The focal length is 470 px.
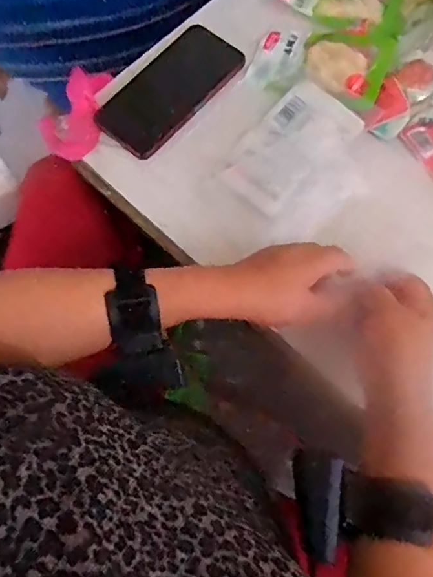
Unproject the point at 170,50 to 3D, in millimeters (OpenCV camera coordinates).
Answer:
(-50, -259, 513)

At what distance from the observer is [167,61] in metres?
0.507

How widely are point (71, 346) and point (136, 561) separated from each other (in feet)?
0.569

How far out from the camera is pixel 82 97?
49.7cm

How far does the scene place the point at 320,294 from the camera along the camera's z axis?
36.8cm

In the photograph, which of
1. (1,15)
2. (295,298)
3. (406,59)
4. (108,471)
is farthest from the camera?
(1,15)

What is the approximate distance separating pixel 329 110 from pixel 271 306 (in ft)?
0.775

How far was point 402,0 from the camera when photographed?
53.6cm

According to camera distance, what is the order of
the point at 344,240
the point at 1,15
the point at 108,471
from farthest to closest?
the point at 1,15
the point at 344,240
the point at 108,471

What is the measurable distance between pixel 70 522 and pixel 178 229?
0.303 metres

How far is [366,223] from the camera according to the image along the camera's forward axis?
1.480 feet

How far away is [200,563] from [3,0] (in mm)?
885

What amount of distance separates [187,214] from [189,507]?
0.937 ft

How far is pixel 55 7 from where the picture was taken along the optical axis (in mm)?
788

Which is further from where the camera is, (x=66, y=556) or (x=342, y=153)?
(x=342, y=153)

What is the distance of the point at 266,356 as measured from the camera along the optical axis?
1.177 feet

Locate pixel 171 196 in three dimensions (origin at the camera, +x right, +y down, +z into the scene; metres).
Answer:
(-0.043, -0.089, 0.456)

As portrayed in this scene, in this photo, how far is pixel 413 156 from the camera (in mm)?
475

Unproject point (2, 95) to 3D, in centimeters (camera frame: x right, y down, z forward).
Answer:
(-31.6, -28.5, 69.1)

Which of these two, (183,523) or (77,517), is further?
(183,523)

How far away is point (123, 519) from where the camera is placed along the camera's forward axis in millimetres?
196

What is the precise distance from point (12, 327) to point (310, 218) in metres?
0.281

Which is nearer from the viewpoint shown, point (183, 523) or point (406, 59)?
point (183, 523)
